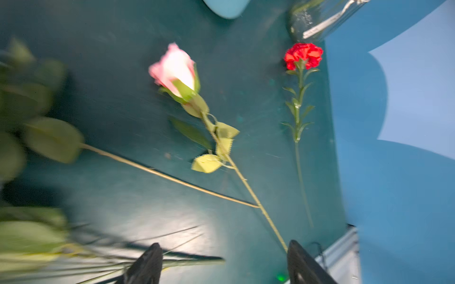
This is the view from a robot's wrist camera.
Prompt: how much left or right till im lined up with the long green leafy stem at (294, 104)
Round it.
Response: Right 15 cm.

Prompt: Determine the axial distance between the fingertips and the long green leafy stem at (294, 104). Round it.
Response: Roughly 28 cm.

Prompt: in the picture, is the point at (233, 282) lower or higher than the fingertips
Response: Lower.

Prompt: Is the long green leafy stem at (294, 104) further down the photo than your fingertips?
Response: No.

